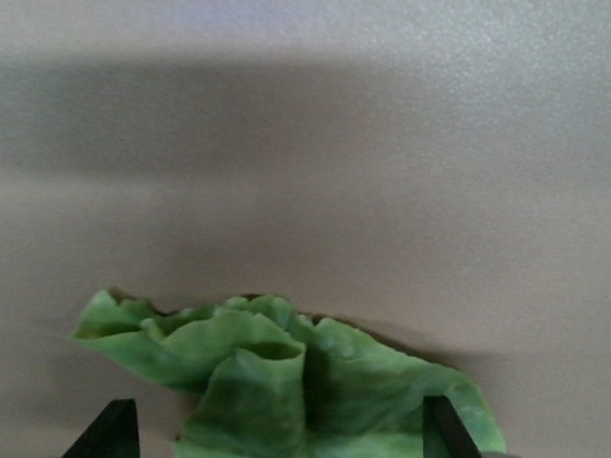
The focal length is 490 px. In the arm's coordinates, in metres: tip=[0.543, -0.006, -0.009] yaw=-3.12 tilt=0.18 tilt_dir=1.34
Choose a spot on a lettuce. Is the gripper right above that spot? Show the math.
Lettuce: at (298, 428)
Where the gripper would land: (281, 404)
Error right in the picture ≈ 0.007 m
Error up in the picture ≈ 0.003 m
Picture right, in the arm's axes = (cos(yaw), sin(yaw)) = (cos(-3.12), sin(-3.12)) = (-1.000, -0.022)
Picture up, in the arm's axes = (-sin(yaw), cos(yaw)) = (0.022, -1.000)
Move = error right · picture right + error up · picture up = 0.007 · (-1.000, -0.022) + 0.003 · (0.022, -1.000) = (-0.007, -0.003) m
New position = tip + move = (0.543, -0.006) + (-0.007, -0.003) = (0.536, -0.009) m
Length of the move = √((-0.007)² + (-0.003)²) = 0.008 m
Lined up (within 0.02 m)? 0.008 < 0.02, so yes
